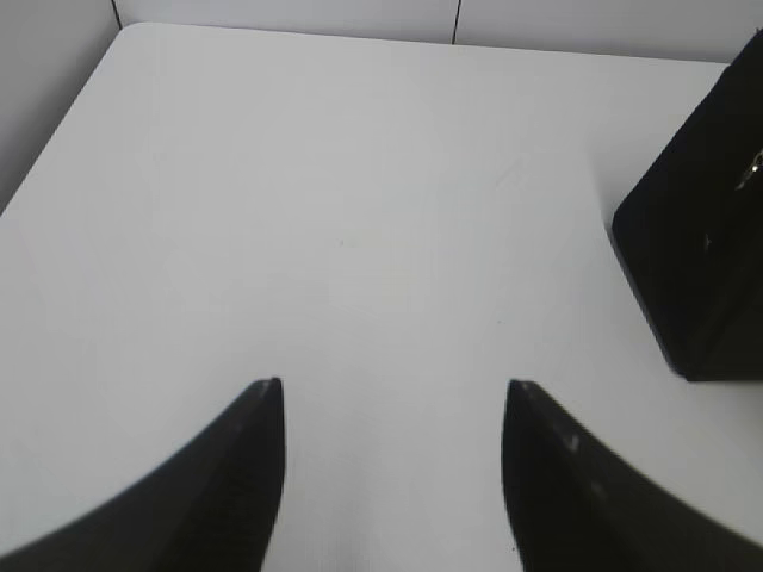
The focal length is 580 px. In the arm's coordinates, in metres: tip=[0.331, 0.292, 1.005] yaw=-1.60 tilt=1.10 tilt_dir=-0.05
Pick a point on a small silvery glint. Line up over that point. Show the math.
Small silvery glint: pixel (751, 171)
Where the gripper would land: below the image
Gap right in the image: about 0.202 m
Gap up in the image: about 0.198 m
Image right, in the arm's axes = (cos(yaw), sin(yaw)) = (cos(-1.60), sin(-1.60)) = (-0.029, -1.000)
Image up, in the arm's axes = (-sin(yaw), cos(yaw)) = (1.000, -0.029)
Move = gap right * image right + gap up * image up = 0.202 * (-0.029, -1.000) + 0.198 * (1.000, -0.029) = (0.192, -0.208) m
Target = tip + move = (0.331, 0.292) + (0.192, -0.208) = (0.523, 0.084) m
Distance to move = sqrt(0.192^2 + (-0.208)^2) = 0.283 m
Lined up before the move (within 0.02 m)? 0.283 >= 0.02, so no
